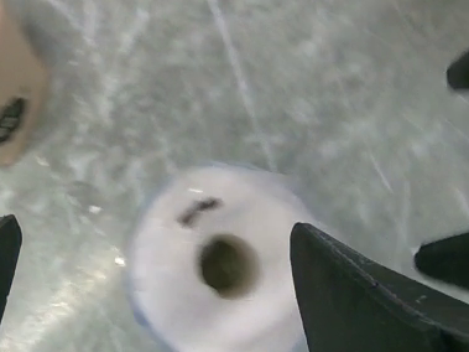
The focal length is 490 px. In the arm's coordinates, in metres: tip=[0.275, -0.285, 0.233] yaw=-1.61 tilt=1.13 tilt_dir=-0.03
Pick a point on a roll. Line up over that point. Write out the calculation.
Roll: pixel (210, 281)
Going straight down, the gripper lands at: (165, 260)
Gap right in the picture ≈ 0.023 m
Gap up in the picture ≈ -0.011 m
Picture right, in the arm's axes = (cos(yaw), sin(yaw)) = (cos(-1.61), sin(-1.61)) = (-0.039, -0.999)
Picture up, in the arm's axes = (-sin(yaw), cos(yaw)) = (0.999, -0.039)
Move = gap right × picture right + gap up × picture up = 0.023 × (-0.039, -0.999) + (-0.011) × (0.999, -0.039) = (-0.012, -0.023) m
New position = tip + move = (0.275, -0.285) + (-0.012, -0.023) = (0.263, -0.308) m
Length of the move = √((-0.012)² + (-0.023)²) = 0.026 m
Lined up already (within 0.02 m)? 0.026 ≥ 0.02, so no
